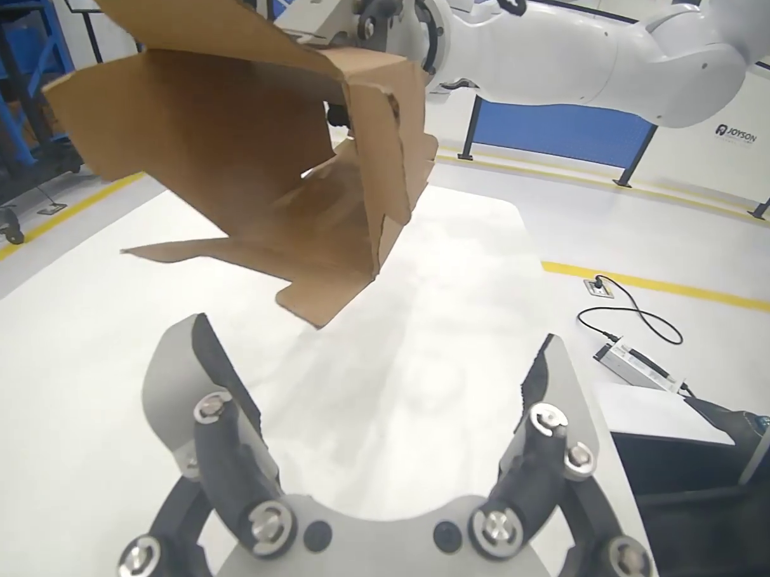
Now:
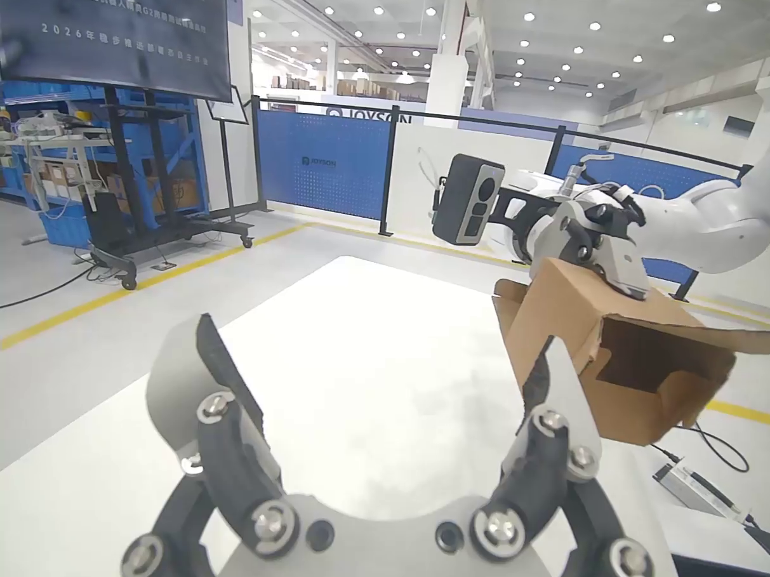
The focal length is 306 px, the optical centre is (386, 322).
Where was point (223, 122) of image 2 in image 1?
[86, 14]
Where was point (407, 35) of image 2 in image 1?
out of view
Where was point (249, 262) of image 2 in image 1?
[154, 189]
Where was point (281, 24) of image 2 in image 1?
out of view
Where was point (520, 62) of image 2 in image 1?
out of view
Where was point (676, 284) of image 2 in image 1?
[620, 169]
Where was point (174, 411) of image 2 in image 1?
on the gripper
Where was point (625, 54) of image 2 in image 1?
out of view
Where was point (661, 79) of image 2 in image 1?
out of view
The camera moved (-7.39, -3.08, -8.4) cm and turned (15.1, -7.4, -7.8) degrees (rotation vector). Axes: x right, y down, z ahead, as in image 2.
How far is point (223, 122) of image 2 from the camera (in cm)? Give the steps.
In image 1: (86, 14)
Lens distortion: too large to triangulate
Depth ≈ 234.9 cm
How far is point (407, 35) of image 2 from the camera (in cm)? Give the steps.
In image 1: out of view, so can't triangulate
Depth ≈ 450.5 cm
